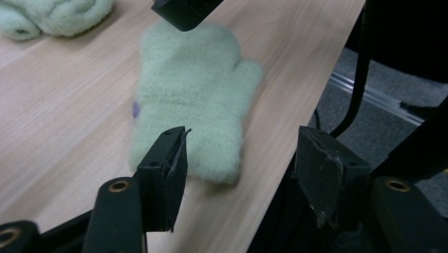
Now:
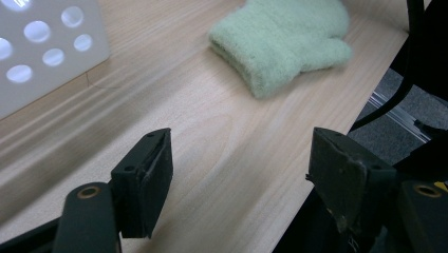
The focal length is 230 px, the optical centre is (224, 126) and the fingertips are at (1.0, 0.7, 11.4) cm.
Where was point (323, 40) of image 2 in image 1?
[232, 78]
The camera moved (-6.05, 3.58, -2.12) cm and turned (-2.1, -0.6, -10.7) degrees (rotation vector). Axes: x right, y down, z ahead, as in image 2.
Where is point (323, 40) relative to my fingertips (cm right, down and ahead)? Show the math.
Match in image 1: (232, 78)
Lens distortion: small
Without the rotation = (232, 78) rotated by (2.1, 0.6, 10.7) degrees = (244, 72)
Shift in x = 244 − 323 = -79 px
Pixels from centre = 244 − 224 = 20 px
Depth = (focal length × move right − pixels from centre × move ahead) ÷ shift = (230 × (-6.05) − 20 × (-2.12)) ÷ (-79) = (-1391.5 − (-42.4)) ÷ (-79) = -1349.1 ÷ (-79) = 17.1 cm
Right of the camera ≈ 7.5 cm
Down from the camera ≈ -6.5 cm
From the fingertips = (right, down, depth) − fingertips = (7.5, -6.5, 17.1) − (1.0, 0.7, 11.4) = (6.5, -7.2, 5.7) cm
Between the fingers? no
